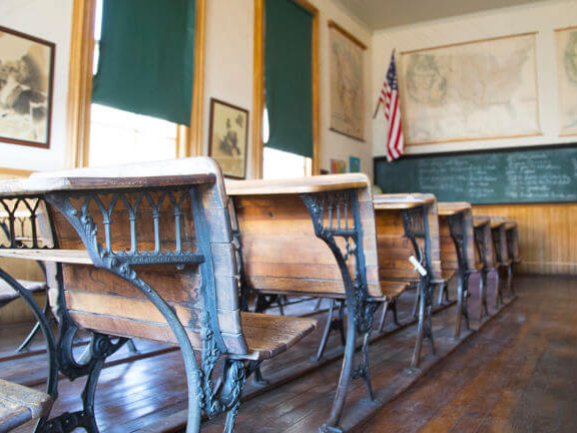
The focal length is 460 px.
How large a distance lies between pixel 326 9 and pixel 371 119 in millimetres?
2183

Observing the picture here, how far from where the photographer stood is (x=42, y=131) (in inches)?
130

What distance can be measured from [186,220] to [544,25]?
324 inches

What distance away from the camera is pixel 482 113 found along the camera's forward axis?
298 inches

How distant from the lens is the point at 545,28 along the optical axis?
7.27 metres

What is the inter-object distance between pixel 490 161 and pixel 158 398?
7029mm

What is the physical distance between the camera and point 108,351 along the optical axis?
50.1 inches

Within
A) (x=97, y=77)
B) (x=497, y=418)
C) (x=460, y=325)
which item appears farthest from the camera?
(x=97, y=77)

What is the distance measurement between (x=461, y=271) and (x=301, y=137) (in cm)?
393

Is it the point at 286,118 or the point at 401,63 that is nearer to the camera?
the point at 286,118

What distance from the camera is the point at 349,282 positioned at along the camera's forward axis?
1.47 m

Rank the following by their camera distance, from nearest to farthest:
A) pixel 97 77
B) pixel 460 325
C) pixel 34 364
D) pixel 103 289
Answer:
pixel 103 289, pixel 34 364, pixel 460 325, pixel 97 77

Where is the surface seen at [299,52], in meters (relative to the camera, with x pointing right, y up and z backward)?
(0.14, 2.24, -6.26)

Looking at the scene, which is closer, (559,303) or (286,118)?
(559,303)

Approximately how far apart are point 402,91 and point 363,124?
974 millimetres

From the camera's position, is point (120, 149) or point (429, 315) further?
point (120, 149)

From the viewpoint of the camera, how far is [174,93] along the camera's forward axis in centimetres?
440

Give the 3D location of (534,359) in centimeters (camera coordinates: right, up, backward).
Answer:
(126, -73, -236)

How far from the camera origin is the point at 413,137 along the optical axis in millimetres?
8049

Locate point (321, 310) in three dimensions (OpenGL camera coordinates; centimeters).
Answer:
(26, -76, -373)

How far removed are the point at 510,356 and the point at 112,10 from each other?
391cm

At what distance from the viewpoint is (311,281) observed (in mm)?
1584

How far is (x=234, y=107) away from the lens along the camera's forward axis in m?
5.19
